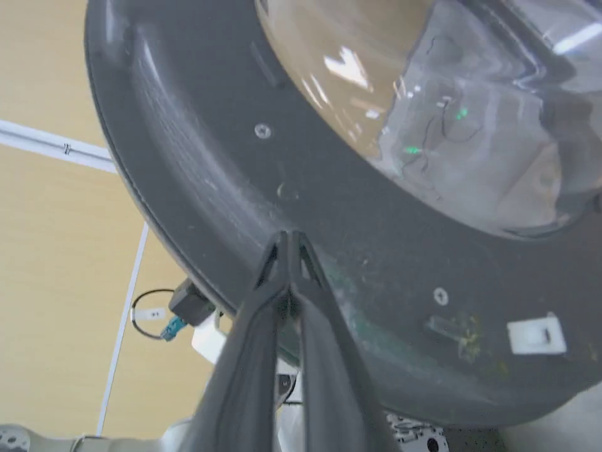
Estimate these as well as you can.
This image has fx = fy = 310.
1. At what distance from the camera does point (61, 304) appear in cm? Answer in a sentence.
The depth is 84.8 cm.
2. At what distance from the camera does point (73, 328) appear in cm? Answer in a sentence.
The depth is 84.7 cm.
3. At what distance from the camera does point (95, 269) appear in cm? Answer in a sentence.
The depth is 87.4 cm.
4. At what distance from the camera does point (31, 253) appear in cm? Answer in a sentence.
The depth is 81.2 cm.
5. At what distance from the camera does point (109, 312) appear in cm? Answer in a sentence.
The depth is 86.3 cm.
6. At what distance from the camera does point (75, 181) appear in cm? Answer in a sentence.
The depth is 81.0 cm.
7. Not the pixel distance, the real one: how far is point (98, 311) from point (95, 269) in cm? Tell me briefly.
roughly 12.3 cm
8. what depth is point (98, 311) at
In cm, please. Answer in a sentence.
The camera is 86.5 cm from point (98, 311).
